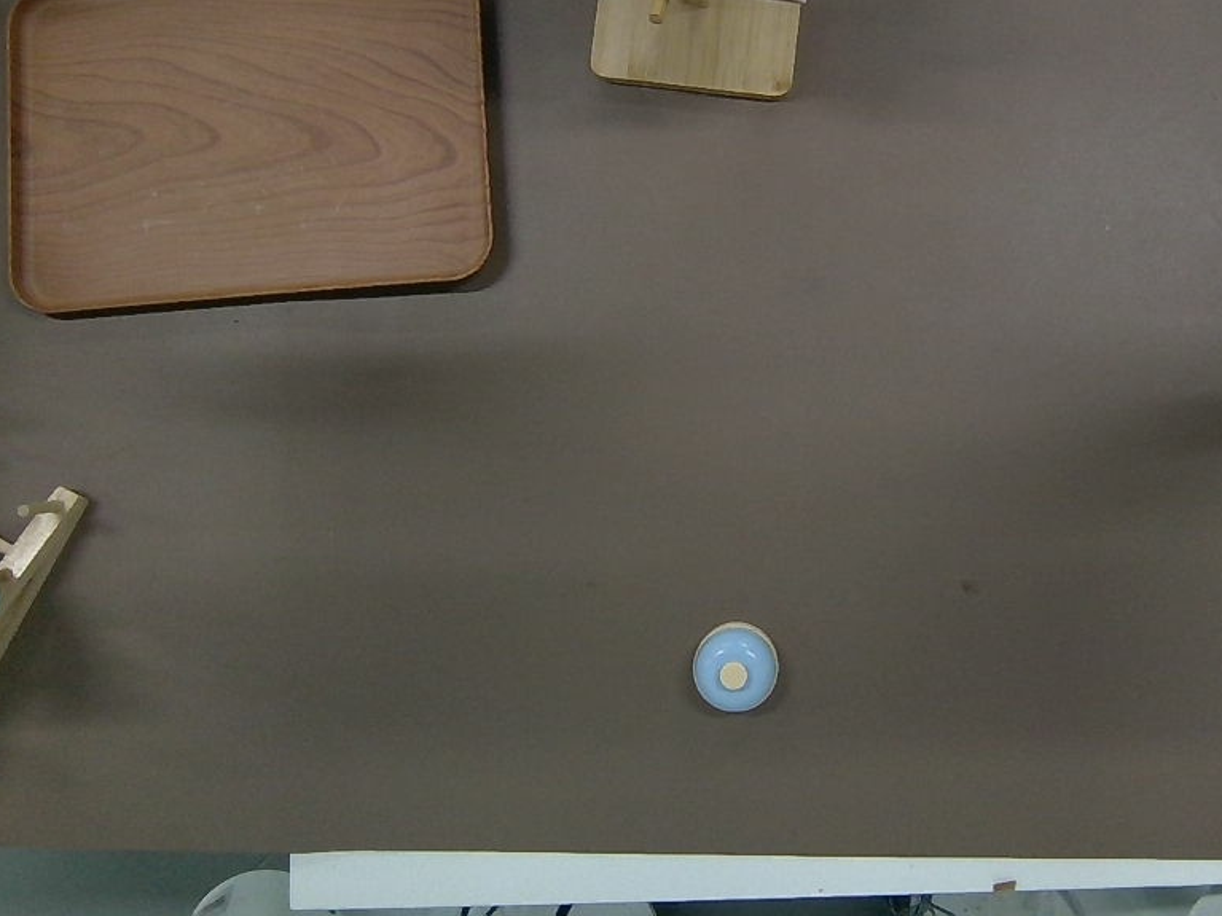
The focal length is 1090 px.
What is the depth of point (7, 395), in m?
0.846
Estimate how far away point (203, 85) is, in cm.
86.8
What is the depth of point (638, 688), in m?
0.834
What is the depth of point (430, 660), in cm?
83.0
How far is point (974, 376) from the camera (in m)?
0.851
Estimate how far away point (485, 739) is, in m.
0.823
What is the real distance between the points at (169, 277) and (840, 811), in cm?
65.7
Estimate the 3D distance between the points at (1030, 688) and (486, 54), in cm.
65.1
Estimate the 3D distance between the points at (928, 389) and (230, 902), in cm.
70.1
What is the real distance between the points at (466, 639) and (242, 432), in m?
0.235
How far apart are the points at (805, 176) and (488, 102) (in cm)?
25.6
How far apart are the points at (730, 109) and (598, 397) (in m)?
0.252
